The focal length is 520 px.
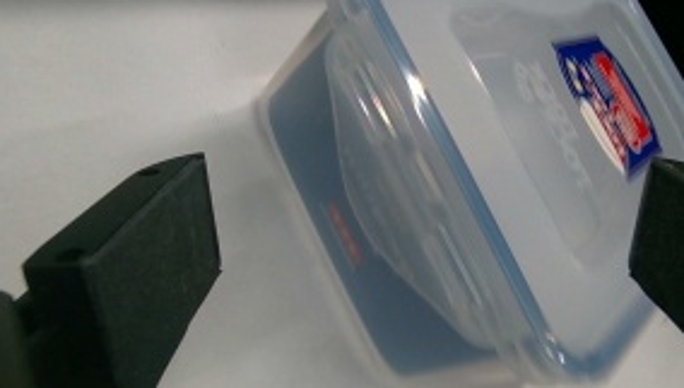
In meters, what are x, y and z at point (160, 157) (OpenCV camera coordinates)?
(-0.051, -0.010, 0.155)

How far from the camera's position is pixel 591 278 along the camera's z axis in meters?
0.137

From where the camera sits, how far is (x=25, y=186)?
0.133m

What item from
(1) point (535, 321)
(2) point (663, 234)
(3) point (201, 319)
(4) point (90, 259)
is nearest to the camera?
(4) point (90, 259)

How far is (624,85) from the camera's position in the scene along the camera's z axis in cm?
19.7

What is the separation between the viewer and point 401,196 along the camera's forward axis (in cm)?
13.3

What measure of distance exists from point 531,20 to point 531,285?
9.6 centimetres

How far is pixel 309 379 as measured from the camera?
0.152 meters

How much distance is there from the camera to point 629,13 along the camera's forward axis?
8.98 inches

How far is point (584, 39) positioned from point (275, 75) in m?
0.115

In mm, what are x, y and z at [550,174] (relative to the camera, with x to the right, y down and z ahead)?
(60, -5, 144)

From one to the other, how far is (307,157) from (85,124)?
6.1 cm

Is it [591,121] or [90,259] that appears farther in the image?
[591,121]

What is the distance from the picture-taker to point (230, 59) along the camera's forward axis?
0.601 feet

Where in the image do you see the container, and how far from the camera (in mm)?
(482, 162), 129 mm

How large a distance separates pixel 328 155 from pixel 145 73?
2.38 inches

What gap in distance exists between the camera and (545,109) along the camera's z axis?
0.512 ft

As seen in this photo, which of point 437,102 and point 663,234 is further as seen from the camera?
point 437,102
